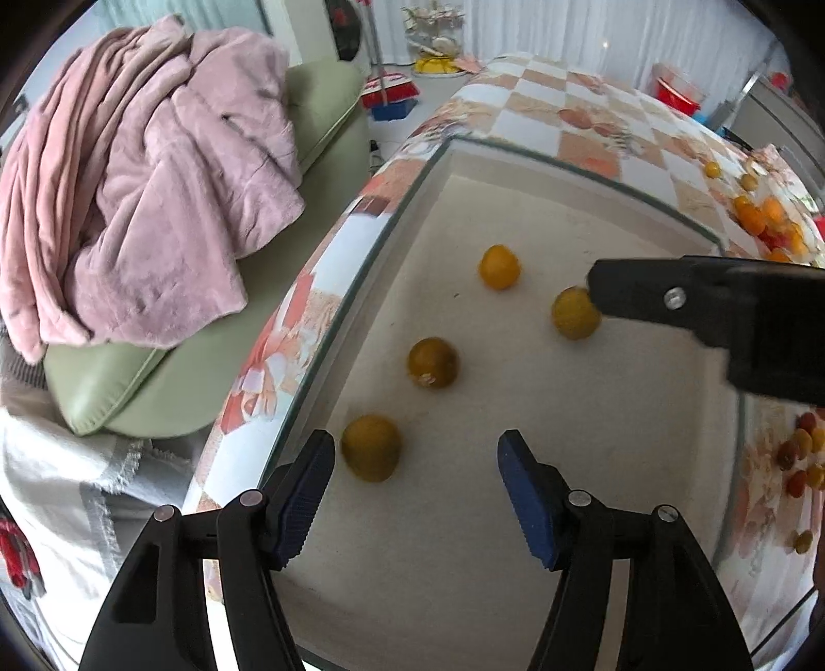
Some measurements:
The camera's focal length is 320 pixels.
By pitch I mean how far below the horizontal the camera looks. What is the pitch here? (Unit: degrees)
66 degrees
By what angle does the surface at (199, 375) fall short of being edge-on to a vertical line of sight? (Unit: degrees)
4 degrees
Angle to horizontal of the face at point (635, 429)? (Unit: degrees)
1 degree
